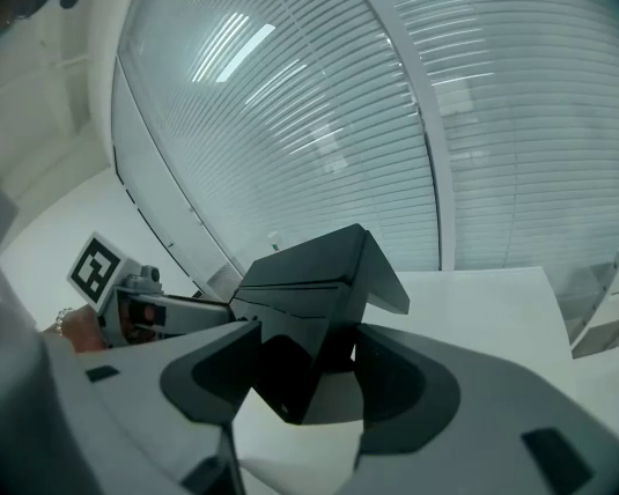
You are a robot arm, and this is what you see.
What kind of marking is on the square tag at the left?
A black and white square marker pattern
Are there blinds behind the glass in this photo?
Yes, there are blinds behind the glass.
Measure how far the spot at pixel 311,297 and the spot at pixel 455,305 are from each other. Roughly is fine.
Approximately 0.40 meters.
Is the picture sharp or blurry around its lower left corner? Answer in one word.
Blurry
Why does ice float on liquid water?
Ice floats because it is less dense than liquid water.
Depth to the spot at pixel 311,297, please. Roughly is fine.
Approximately 0.10 meters.
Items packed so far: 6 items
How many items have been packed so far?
6 items
